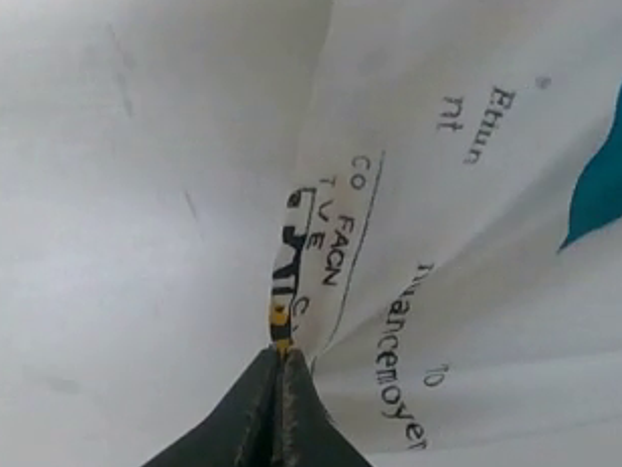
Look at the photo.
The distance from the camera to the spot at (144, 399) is 9.1 inches.
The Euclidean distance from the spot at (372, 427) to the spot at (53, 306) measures 3.7 inches.
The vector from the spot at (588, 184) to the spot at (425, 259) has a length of 1.8 inches.
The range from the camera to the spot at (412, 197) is 7.6 inches.
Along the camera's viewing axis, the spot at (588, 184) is 7.8 inches out.
